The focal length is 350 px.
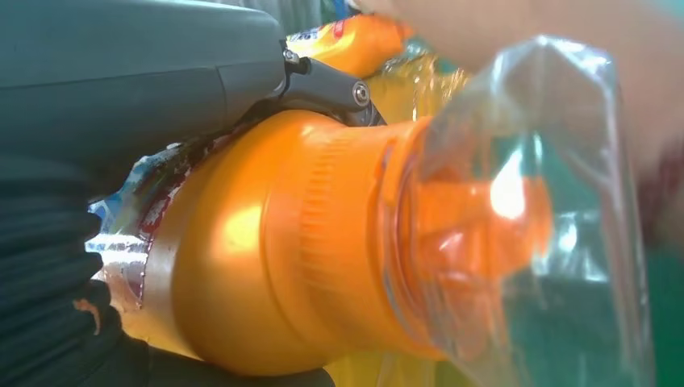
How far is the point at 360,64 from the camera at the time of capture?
425mm
